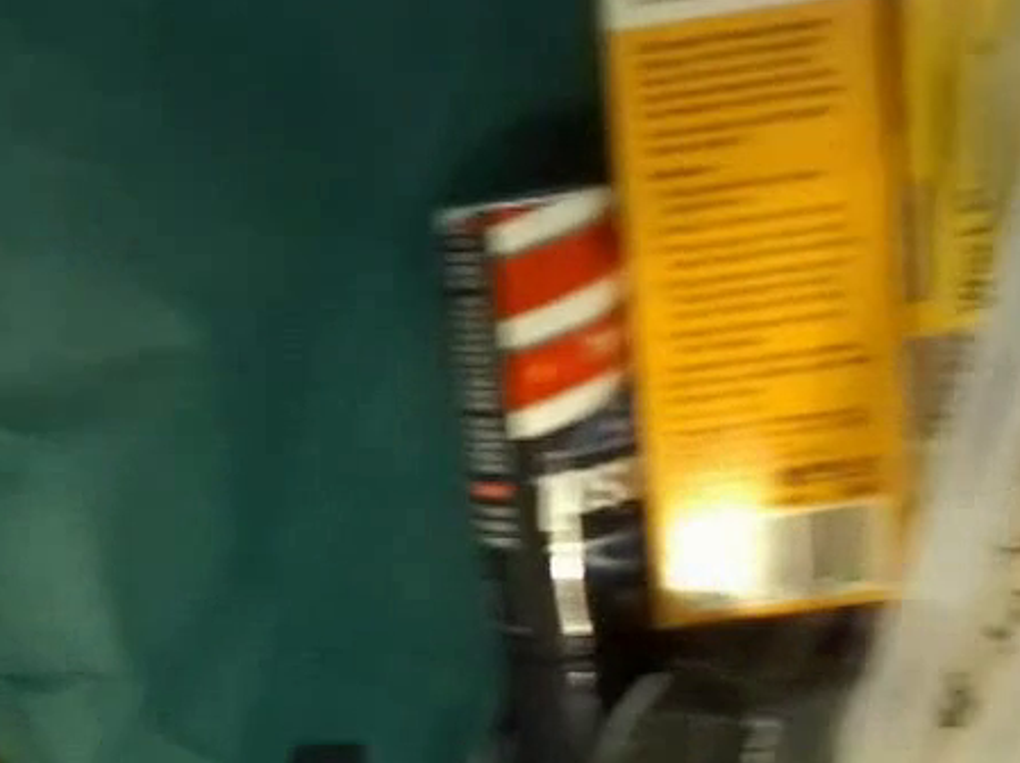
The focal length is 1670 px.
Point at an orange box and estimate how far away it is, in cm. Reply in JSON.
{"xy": [766, 253], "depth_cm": 30.2}
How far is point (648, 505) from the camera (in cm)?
31.3
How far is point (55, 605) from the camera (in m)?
0.295
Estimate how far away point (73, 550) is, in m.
0.294
